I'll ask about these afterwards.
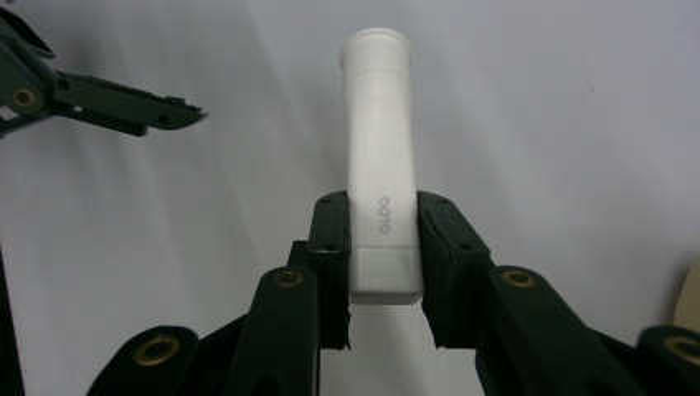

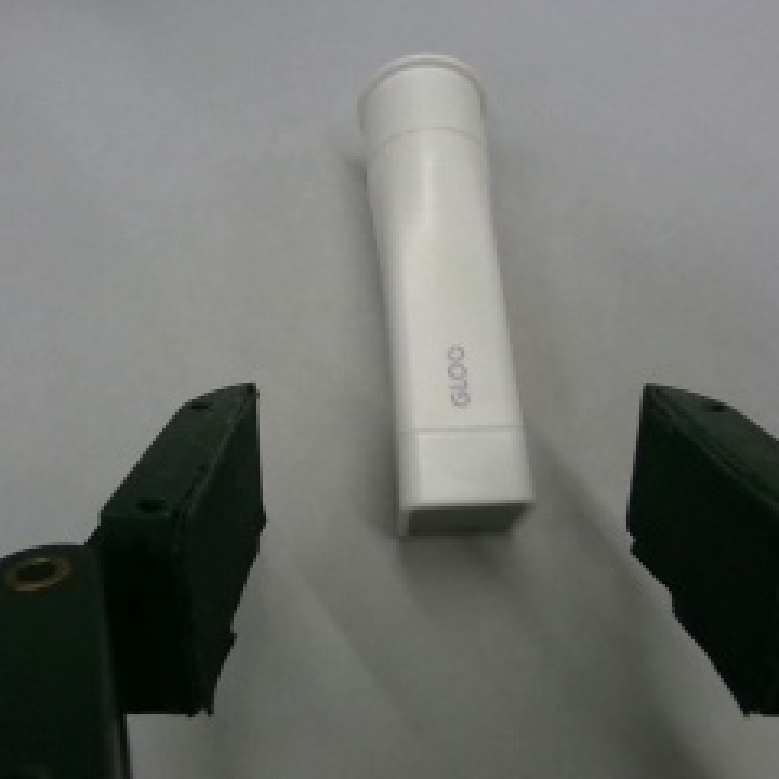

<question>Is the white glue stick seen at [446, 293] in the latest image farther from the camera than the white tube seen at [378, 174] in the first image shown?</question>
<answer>yep</answer>
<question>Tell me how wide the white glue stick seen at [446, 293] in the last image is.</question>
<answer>around 0.019 meters</answer>
